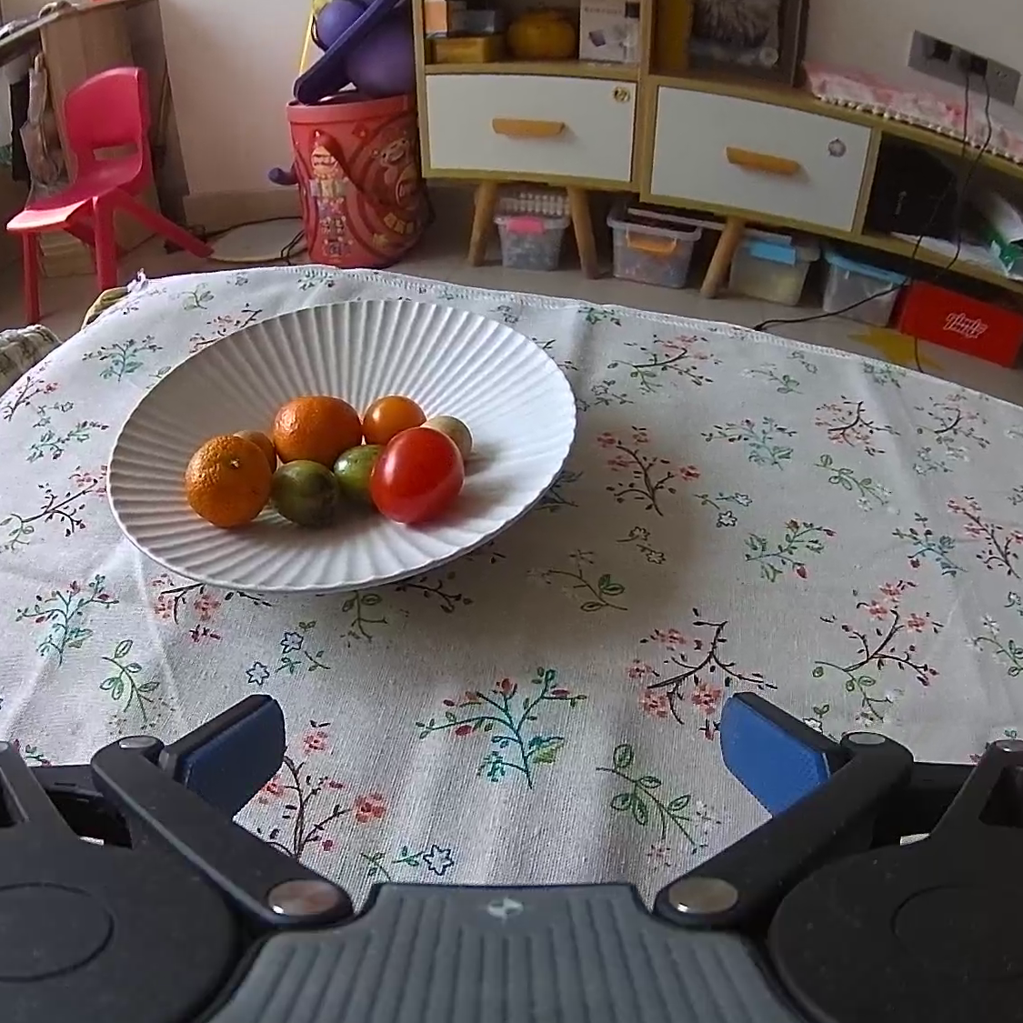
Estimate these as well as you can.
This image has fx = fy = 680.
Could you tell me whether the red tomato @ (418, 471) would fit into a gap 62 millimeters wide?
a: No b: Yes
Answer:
b
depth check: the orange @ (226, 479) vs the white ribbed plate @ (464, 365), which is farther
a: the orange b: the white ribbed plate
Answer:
b
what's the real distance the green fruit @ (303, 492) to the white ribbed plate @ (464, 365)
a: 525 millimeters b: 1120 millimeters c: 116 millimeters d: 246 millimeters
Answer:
c
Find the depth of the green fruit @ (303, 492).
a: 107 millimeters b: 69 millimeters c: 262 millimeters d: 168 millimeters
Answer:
c
